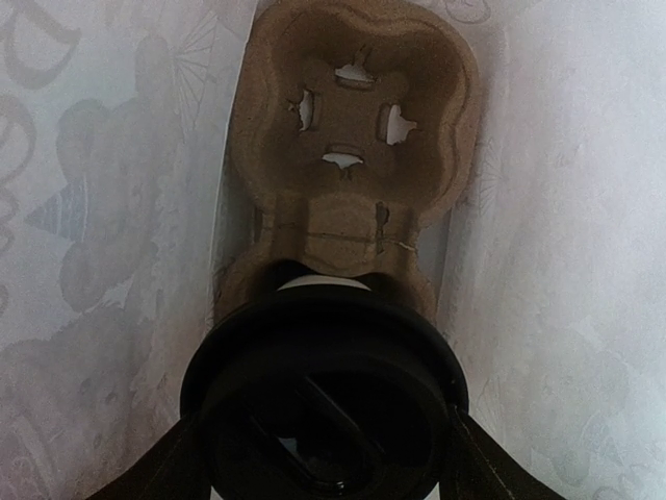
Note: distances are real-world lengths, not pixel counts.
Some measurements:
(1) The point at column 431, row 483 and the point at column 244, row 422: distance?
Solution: 52 mm
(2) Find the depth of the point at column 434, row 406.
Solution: 73 mm
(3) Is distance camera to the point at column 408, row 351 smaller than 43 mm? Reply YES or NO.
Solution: NO
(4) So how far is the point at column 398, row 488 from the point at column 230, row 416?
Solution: 47 mm
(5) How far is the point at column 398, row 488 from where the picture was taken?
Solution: 77 mm
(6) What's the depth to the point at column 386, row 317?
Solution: 84 mm
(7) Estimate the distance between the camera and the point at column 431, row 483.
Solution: 77 mm
